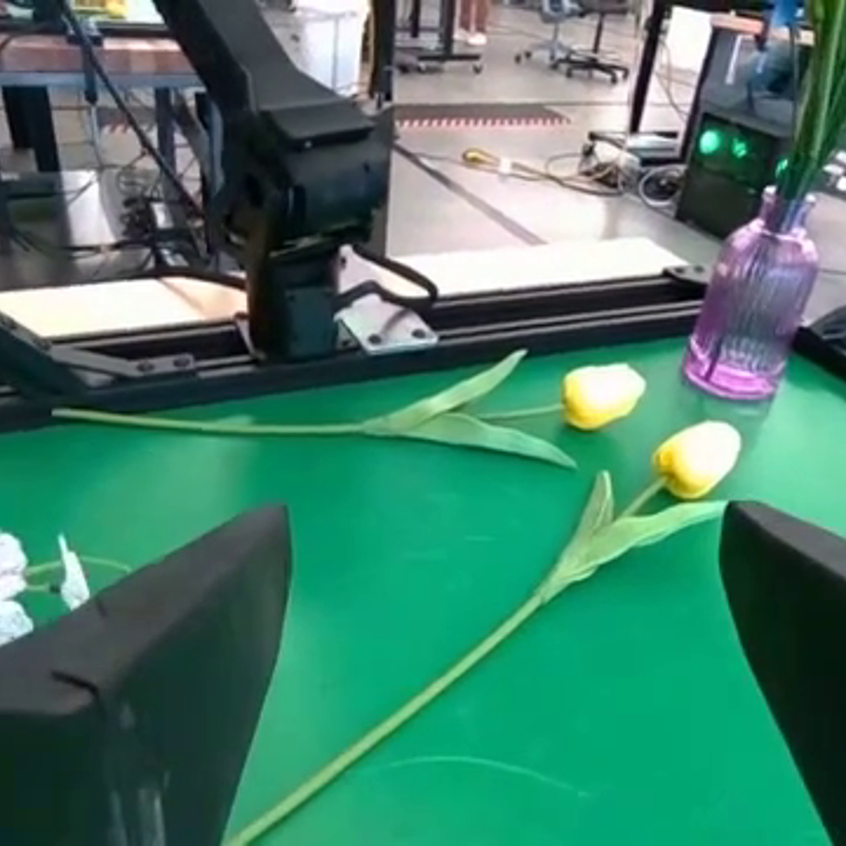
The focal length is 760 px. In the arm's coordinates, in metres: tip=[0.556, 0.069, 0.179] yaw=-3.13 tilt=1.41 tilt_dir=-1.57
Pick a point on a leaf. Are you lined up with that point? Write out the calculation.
Leaf: at (457, 431)
Going straight down, the gripper lands: below the image
Error right in the image ~ 0.016 m
Error up in the image ~ 0.293 m
Image right, in the arm's axes = (cos(yaw), sin(yaw)) = (cos(-3.13), sin(-3.13)) = (-1.000, -0.012)
Image up, in the arm's axes = (-sin(yaw), cos(yaw)) = (0.012, -1.000)
Move = error right * image right + error up * image up = 0.016 * (-1.000, -0.012) + 0.293 * (0.012, -1.000) = (-0.012, -0.293) m
New position = tip + move = (0.556, 0.069) + (-0.012, -0.293) = (0.544, -0.224) m
Distance to move = sqrt((-0.012)**2 + (-0.293)**2) = 0.293 m
Lined up (within 0.02 m)? 0.293 >= 0.02, so no
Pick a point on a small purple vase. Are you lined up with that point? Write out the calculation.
Small purple vase: at (764, 278)
Going straight down, the gripper lands: below the image
Error right in the image ~ 0.206 m
Error up in the image ~ 0.366 m
Image right, in the arm's axes = (cos(yaw), sin(yaw)) = (cos(-3.13), sin(-3.13)) = (-1.000, -0.012)
Image up, in the arm's axes = (-sin(yaw), cos(yaw)) = (0.012, -1.000)
Move = error right * image right + error up * image up = 0.206 * (-1.000, -0.012) + 0.366 * (0.012, -1.000) = (-0.202, -0.368) m
New position = tip + move = (0.556, 0.069) + (-0.202, -0.368) = (0.354, -0.299) m
Distance to move = sqrt((-0.202)**2 + (-0.368)**2) = 0.420 m
Lined up (within 0.02 m)? 0.420 >= 0.02, so no
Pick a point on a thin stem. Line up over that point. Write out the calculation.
Thin stem: at (504, 633)
Going straight down, the gripper lands: below the image
Error right in the image ~ 0.031 m
Error up in the image ~ 0.147 m
Image right, in the arm's axes = (cos(yaw), sin(yaw)) = (cos(-3.13), sin(-3.13)) = (-1.000, -0.012)
Image up, in the arm's axes = (-sin(yaw), cos(yaw)) = (0.012, -1.000)
Move = error right * image right + error up * image up = 0.031 * (-1.000, -0.012) + 0.147 * (0.012, -1.000) = (-0.029, -0.147) m
New position = tip + move = (0.556, 0.069) + (-0.029, -0.147) = (0.527, -0.078) m
Distance to move = sqrt((-0.029)**2 + (-0.147)**2) = 0.150 m
Lined up before the move (within 0.02 m)? 0.150 >= 0.02, so no
